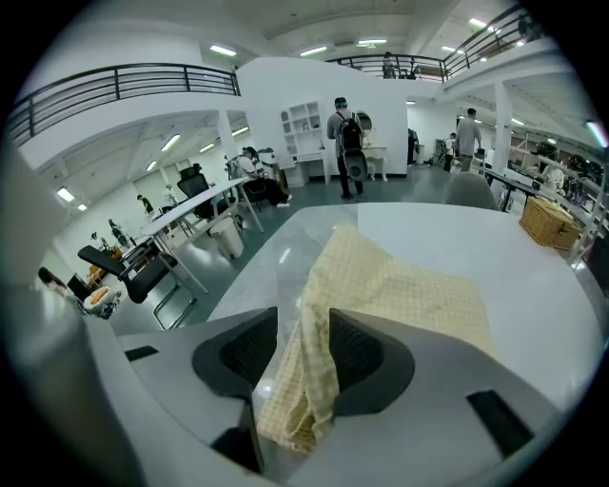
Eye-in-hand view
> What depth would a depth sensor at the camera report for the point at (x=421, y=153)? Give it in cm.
387.9cm.
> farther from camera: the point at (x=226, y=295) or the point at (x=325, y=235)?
The point at (x=325, y=235).
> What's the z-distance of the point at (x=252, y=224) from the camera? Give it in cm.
222.3cm.
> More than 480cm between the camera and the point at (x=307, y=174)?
Nope.
